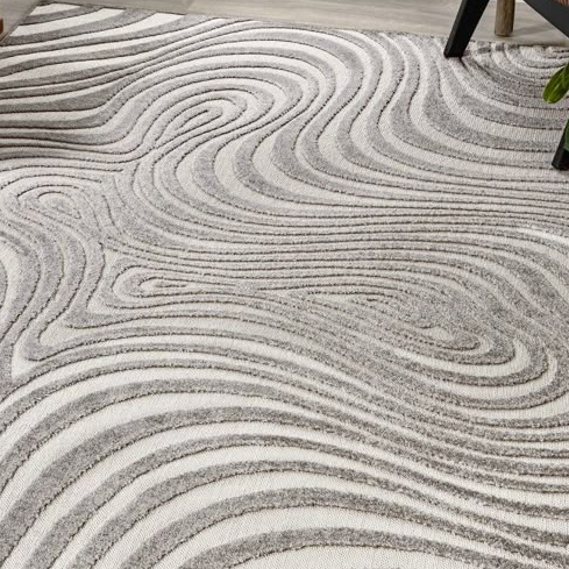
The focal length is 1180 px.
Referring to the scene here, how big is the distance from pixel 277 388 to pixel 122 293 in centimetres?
39

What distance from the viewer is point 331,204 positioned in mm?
2506

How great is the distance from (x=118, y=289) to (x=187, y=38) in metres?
1.16

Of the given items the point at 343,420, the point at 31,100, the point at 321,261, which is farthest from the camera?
the point at 31,100

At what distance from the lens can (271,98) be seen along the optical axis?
9.42 feet

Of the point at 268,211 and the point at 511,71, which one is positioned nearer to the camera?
the point at 268,211

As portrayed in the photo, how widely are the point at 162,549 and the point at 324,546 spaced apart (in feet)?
0.76

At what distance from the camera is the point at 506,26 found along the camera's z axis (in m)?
3.21

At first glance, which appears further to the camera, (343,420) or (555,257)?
(555,257)

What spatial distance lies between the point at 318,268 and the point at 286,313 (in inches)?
6.5

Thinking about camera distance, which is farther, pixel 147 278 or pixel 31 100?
pixel 31 100

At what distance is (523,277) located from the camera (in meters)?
2.28

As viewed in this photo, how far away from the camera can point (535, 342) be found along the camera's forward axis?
6.94ft

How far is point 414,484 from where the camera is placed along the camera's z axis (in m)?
1.82

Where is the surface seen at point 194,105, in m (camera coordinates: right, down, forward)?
(-0.22, -0.43, 2.84)

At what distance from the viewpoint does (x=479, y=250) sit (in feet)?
7.75

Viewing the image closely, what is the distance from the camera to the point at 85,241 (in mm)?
2350

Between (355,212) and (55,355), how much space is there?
75cm

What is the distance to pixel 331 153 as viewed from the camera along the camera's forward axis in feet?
8.78

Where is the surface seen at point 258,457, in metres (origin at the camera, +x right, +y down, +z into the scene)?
(-0.04, 0.27, 1.85)

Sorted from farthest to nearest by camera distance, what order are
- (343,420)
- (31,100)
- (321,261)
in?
(31,100)
(321,261)
(343,420)

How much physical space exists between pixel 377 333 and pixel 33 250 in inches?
27.7

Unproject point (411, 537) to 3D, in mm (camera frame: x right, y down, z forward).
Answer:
(183, 365, 1727)
